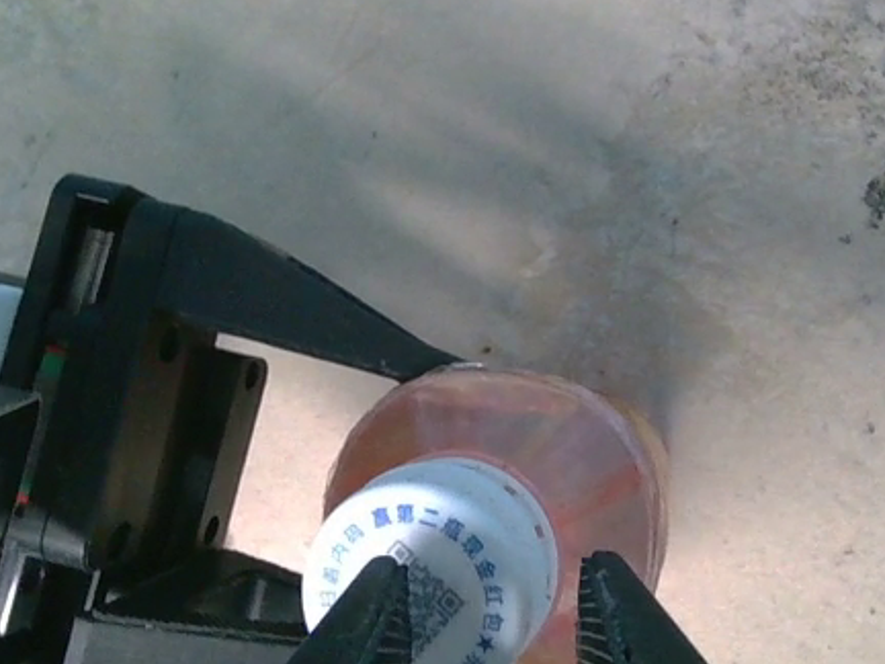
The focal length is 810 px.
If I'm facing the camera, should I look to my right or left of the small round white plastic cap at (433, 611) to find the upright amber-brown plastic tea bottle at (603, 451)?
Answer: left
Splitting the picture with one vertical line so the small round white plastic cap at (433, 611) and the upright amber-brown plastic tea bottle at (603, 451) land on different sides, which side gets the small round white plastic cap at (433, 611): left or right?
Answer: left
